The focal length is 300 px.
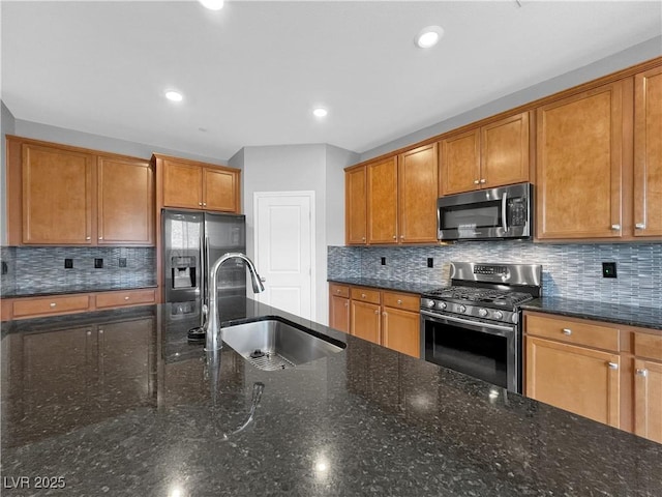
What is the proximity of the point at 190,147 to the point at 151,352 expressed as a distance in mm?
3459

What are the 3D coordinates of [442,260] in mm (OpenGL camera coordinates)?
(1194, -128, -3178)

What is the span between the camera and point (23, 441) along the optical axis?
1.77ft

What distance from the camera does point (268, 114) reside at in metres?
2.95

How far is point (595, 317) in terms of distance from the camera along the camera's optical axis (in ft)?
5.62

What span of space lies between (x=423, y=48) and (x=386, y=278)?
2477 mm

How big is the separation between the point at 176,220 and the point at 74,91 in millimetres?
1324

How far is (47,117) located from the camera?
293 centimetres

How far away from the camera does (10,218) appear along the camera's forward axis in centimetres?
277

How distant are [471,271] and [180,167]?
3.40 metres

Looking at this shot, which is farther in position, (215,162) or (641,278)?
(215,162)

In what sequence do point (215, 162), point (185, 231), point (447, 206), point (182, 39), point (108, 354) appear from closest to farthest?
point (108, 354)
point (182, 39)
point (447, 206)
point (185, 231)
point (215, 162)

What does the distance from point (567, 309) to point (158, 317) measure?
245cm

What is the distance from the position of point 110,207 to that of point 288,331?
9.66ft

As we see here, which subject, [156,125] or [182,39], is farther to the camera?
[156,125]

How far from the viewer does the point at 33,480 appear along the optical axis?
1.46ft

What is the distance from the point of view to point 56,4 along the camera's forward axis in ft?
5.30

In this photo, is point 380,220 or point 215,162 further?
point 215,162

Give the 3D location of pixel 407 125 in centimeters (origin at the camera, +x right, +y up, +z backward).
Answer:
(84, 135, -326)

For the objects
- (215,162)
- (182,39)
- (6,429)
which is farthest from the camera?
(215,162)

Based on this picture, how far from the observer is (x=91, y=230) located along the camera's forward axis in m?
3.15

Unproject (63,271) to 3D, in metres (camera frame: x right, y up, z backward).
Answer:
(-2.93, -0.25, -3.24)

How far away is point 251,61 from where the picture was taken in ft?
6.97
